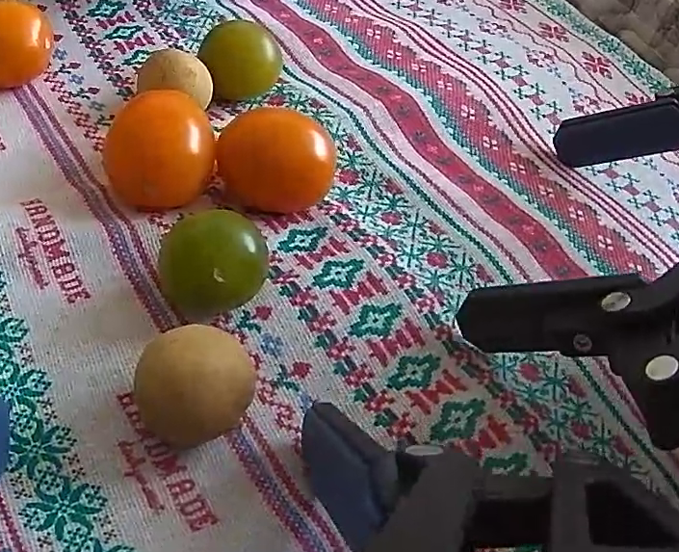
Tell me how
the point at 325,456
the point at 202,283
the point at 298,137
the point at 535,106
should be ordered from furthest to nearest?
the point at 535,106 → the point at 298,137 → the point at 202,283 → the point at 325,456

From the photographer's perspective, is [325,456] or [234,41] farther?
[234,41]

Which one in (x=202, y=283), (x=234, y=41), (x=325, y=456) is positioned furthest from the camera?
(x=234, y=41)

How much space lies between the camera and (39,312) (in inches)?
6.88

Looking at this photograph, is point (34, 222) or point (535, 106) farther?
point (535, 106)

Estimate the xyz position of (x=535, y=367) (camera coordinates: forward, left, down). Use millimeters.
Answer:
(196, -56, 25)

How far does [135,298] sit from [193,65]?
0.086 meters

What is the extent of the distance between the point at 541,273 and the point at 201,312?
108 millimetres

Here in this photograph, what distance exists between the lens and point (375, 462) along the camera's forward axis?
4.58 inches

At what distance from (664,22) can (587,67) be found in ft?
0.255

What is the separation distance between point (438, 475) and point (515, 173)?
7.04 inches

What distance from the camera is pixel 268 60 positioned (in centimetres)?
24.5

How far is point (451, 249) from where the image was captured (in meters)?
0.220

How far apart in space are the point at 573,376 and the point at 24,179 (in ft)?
0.568

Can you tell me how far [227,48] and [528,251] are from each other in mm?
122

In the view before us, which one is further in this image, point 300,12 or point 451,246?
point 300,12

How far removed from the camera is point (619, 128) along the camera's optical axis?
24.9cm

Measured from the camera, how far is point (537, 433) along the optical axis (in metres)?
0.182

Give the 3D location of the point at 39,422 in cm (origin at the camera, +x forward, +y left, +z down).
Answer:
(15.5, 6.9, 3.5)

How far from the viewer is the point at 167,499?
0.491 feet

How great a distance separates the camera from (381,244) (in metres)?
0.214

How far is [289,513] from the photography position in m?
0.154

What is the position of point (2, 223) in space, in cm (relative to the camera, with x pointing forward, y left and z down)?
(18.5, 9.4, -1.5)
